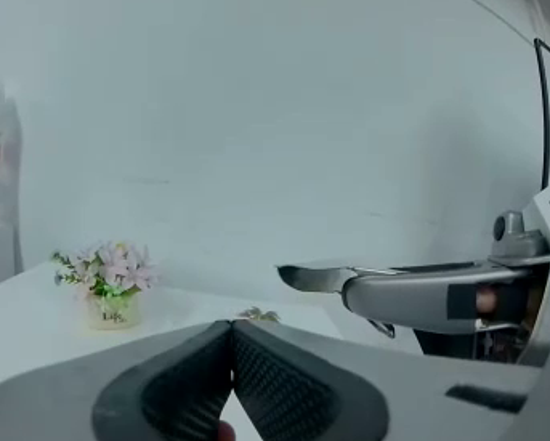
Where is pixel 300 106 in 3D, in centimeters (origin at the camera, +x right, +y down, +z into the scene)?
(8.5, -33.9, 69.0)

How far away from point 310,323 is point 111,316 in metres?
0.491

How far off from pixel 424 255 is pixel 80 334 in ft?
3.425

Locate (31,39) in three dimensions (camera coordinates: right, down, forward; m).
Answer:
(-0.867, -0.677, 0.469)

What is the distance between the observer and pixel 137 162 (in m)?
0.632

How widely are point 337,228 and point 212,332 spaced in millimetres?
711

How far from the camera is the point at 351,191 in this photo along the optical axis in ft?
2.493

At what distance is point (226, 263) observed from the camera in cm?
72.8

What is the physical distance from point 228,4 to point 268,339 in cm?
90.3

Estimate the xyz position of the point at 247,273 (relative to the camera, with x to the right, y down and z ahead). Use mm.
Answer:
(-82, 166, 745)

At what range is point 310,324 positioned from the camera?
63.6 centimetres

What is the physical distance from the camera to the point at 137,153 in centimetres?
62.8

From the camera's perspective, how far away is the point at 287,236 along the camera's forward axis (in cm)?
74.8

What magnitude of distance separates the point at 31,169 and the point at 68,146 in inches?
7.08

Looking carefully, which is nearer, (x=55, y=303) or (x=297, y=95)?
(x=55, y=303)

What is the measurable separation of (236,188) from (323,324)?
1.493ft

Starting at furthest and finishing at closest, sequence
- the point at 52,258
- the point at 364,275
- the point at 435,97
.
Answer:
1. the point at 435,97
2. the point at 52,258
3. the point at 364,275

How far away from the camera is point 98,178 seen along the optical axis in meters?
0.616

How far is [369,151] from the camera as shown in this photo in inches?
29.49

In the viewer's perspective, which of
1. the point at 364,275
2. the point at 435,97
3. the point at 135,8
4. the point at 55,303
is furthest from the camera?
the point at 435,97

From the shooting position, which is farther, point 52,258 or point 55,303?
point 55,303

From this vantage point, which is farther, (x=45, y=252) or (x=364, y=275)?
(x=45, y=252)

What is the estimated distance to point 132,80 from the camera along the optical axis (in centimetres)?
58.8
